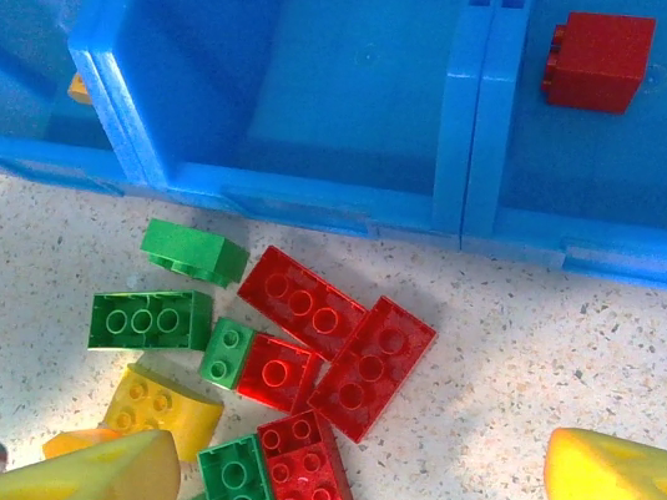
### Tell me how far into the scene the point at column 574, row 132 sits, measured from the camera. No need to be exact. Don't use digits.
twenty-five centimetres

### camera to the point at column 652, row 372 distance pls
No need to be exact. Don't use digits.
twenty-two centimetres

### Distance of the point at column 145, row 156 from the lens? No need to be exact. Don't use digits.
twenty-three centimetres

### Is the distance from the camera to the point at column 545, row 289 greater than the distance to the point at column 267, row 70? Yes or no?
no

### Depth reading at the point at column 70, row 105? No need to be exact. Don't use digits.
thirty-four centimetres

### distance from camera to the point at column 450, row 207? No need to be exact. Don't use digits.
nineteen centimetres

